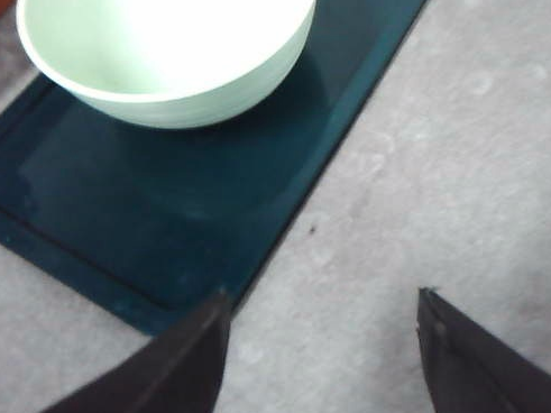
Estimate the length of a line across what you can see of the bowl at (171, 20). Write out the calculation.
Actual size ≈ 12.3 cm
Edge pixels: (17, 23), (311, 23)
Size in pixels = 311 - 17 = 294 px
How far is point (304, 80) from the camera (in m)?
0.267
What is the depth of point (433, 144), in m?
0.249
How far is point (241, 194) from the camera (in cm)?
23.9
